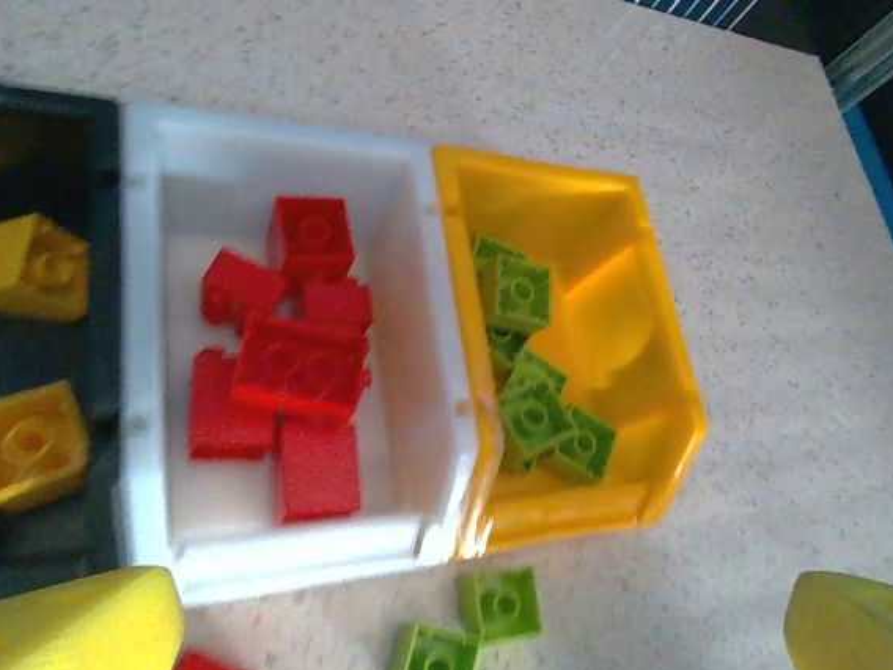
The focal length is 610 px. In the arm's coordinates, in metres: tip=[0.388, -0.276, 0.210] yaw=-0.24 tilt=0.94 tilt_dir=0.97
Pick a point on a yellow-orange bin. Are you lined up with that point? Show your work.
Yellow-orange bin: at (672, 401)
Going straight down, the gripper lands at: (280, 613)
Error right in the image: about 0.163 m
Error up in the image: about 0.099 m
Image right, in the arm's axes = (cos(yaw), sin(yaw)) = (cos(-0.24), sin(-0.24)) = (0.971, -0.238)
Image up, in the arm's axes = (-sin(yaw), cos(yaw)) = (0.238, 0.971)
Move = error right * image right + error up * image up = 0.163 * (0.971, -0.238) + 0.099 * (0.238, 0.971) = (0.182, 0.057) m
New position = tip + move = (0.388, -0.276) + (0.182, 0.057) = (0.570, -0.219) m
Distance to move = sqrt(0.182^2 + 0.057^2) = 0.191 m
Lined up (within 0.02 m)? 0.191 >= 0.02, so no
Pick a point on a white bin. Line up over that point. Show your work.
White bin: at (140, 315)
Going straight down, the gripper lands at: (280, 613)
Error right in the image: about -0.067 m
Error up in the image: about 0.091 m
Image right, in the arm's axes = (cos(yaw), sin(yaw)) = (cos(-0.24), sin(-0.24)) = (0.971, -0.238)
Image up, in the arm's axes = (-sin(yaw), cos(yaw)) = (0.238, 0.971)
Move = error right * image right + error up * image up = -0.067 * (0.971, -0.238) + 0.091 * (0.238, 0.971) = (-0.043, 0.104) m
New position = tip + move = (0.388, -0.276) + (-0.043, 0.104) = (0.345, -0.172) m
Distance to move = sqrt((-0.043)^2 + 0.104^2) = 0.113 m
Lined up before moving (within 0.02 m)? 0.113 >= 0.02, so no
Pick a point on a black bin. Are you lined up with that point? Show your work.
Black bin: at (49, 354)
Going straight down, the gripper lands at: (280, 613)
Error right in the image: about -0.107 m
Error up in the image: about 0.099 m
Image right, in the arm's axes = (cos(yaw), sin(yaw)) = (cos(-0.24), sin(-0.24)) = (0.971, -0.238)
Image up, in the arm's axes = (-sin(yaw), cos(yaw)) = (0.238, 0.971)
Move = error right * image right + error up * image up = -0.107 * (0.971, -0.238) + 0.099 * (0.238, 0.971) = (-0.080, 0.122) m
New position = tip + move = (0.388, -0.276) + (-0.080, 0.122) = (0.308, -0.154) m
Distance to move = sqrt((-0.080)^2 + 0.122^2) = 0.146 m
Lined up (within 0.02 m)? 0.146 >= 0.02, so no
